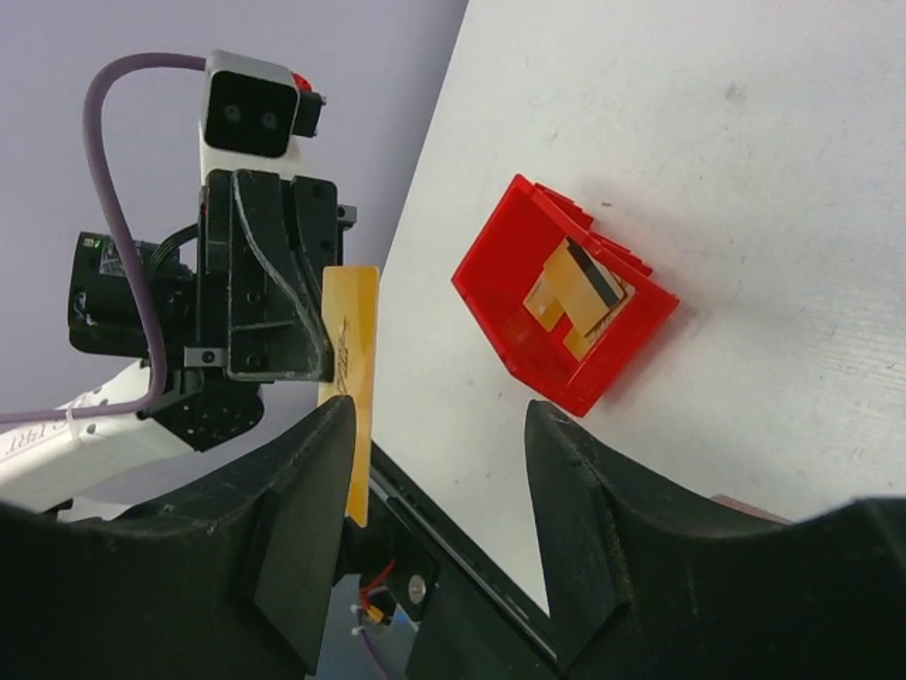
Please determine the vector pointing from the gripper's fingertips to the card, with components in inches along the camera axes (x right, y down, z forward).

(-1.3, -0.2, 1.8)

